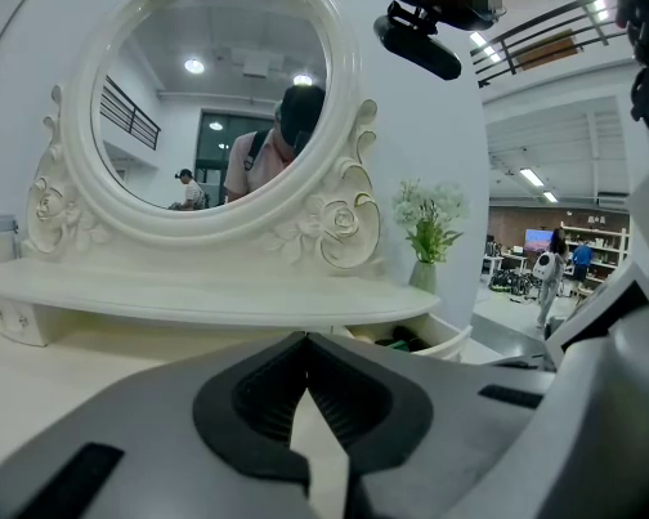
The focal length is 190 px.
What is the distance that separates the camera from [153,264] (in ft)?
0.74

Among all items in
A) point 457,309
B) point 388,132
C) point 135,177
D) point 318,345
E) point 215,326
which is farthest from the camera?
point 457,309

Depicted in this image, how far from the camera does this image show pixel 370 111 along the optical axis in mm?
285

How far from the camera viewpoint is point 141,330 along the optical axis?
216mm

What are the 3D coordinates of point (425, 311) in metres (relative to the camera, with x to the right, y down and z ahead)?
(0.133, 0.069, 0.241)

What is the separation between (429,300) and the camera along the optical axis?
0.26m

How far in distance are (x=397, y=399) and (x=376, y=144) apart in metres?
0.40

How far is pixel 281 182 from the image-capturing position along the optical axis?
0.844ft

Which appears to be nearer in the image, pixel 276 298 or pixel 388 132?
pixel 276 298

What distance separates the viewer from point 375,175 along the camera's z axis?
0.35 m

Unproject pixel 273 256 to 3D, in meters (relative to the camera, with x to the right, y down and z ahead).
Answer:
(-0.079, -0.003, 0.294)

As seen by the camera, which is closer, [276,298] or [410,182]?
[276,298]

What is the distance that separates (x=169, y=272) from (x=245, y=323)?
0.17 meters

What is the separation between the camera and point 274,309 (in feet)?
0.64

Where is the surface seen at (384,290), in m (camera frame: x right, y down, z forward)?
(0.092, 0.048, 0.295)

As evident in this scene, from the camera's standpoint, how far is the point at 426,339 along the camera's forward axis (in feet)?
0.84

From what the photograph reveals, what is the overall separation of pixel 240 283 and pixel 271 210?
0.382 ft

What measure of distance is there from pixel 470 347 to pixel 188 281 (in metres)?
0.48

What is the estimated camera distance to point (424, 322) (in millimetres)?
261

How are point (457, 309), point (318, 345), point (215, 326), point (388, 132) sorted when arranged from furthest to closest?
point (457, 309) > point (388, 132) > point (215, 326) > point (318, 345)

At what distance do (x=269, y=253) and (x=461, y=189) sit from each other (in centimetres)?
31.6

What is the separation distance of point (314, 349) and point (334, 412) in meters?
0.03

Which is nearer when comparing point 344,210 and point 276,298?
point 276,298
